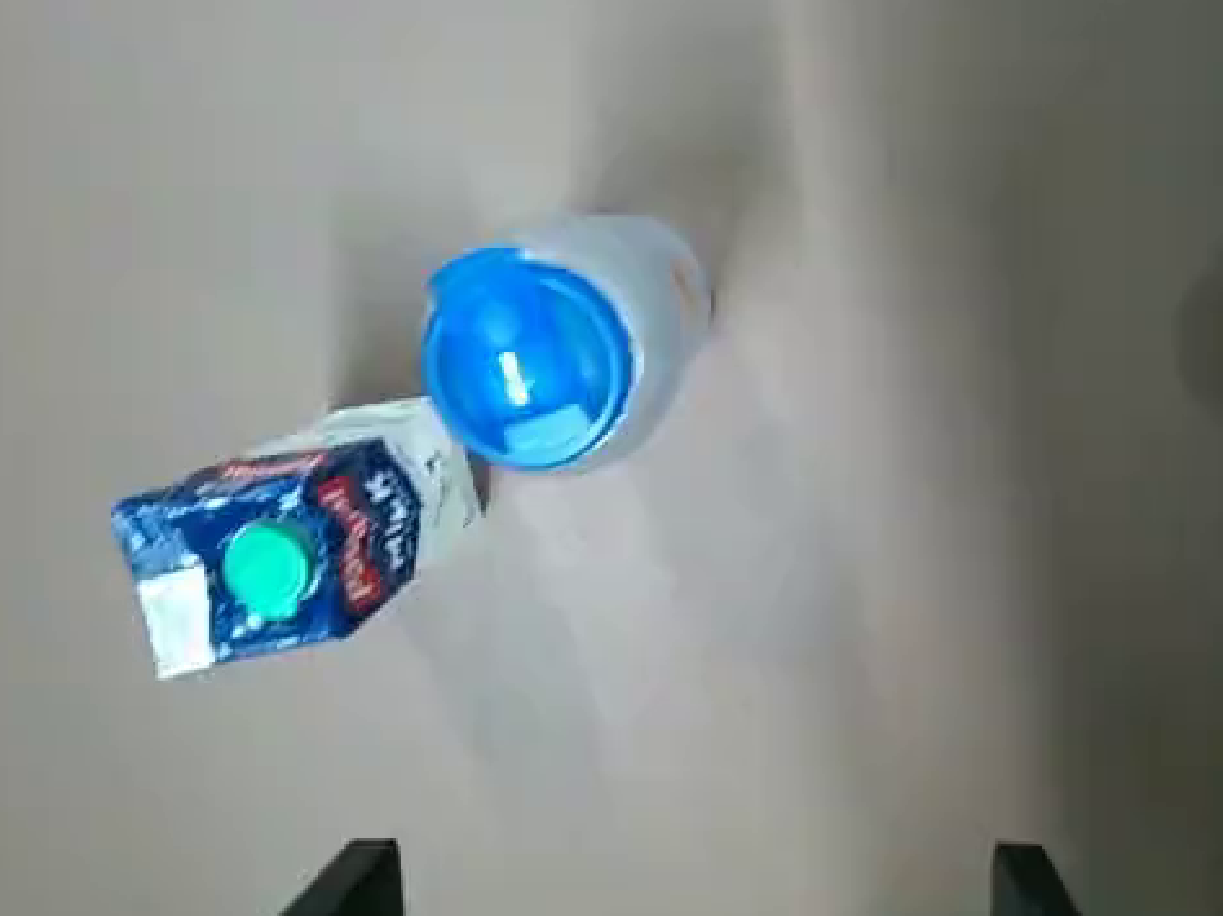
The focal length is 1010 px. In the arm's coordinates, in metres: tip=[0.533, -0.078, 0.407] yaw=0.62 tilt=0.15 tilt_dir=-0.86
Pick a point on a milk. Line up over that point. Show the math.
Milk: pixel (288, 560)
Going straight down, the gripper lands at: (743, 421)
Gap right in the image ≈ -0.168 m
Gap up in the image ≈ -0.018 m
Image right, in the arm's axes = (cos(yaw), sin(yaw)) = (cos(0.62), sin(0.62)) = (0.814, 0.581)
Image up, in the arm's axes = (-sin(yaw), cos(yaw)) = (-0.581, 0.814)
Move = gap right · image right + gap up · image up = -0.168 · (0.814, 0.581) + (-0.018) · (-0.581, 0.814) = (-0.126, -0.112) m
Goal = tip + move = (0.533, -0.078) + (-0.126, -0.112) = (0.407, -0.190) m
Distance to move = √((-0.126)² + (-0.112)²) = 0.169 m
Lined up already (within 0.02 m)? 0.169 ≥ 0.02, so no
